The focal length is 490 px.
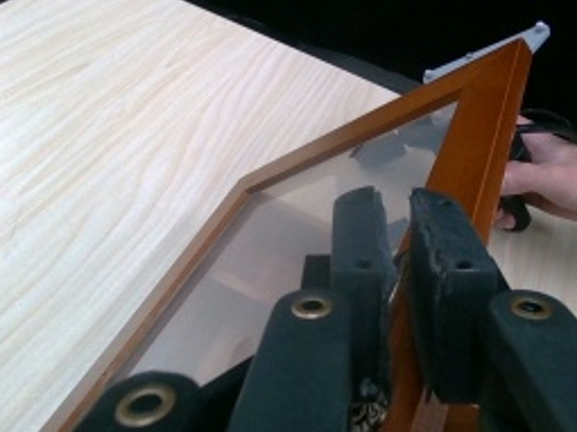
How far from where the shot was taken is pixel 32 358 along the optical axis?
0.294 m

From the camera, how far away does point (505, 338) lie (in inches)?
2.54

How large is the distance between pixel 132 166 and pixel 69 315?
0.125 metres

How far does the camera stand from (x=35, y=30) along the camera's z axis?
468 millimetres

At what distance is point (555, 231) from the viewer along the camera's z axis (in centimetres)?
41.8

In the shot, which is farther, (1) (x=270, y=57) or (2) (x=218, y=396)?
(1) (x=270, y=57)

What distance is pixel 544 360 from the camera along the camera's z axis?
5.8 cm

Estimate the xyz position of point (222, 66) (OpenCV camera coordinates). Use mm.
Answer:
(-62, -145, 481)

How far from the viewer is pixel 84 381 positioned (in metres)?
0.283

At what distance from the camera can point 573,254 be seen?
405mm

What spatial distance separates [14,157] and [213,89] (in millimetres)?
169

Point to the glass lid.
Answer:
(483, 114)

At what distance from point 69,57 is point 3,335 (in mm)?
261

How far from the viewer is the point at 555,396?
5.3 cm

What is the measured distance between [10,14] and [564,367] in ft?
1.798

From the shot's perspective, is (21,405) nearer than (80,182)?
Yes

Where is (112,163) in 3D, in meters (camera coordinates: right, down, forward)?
(-0.131, -0.040, 0.387)

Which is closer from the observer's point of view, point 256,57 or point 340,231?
point 340,231
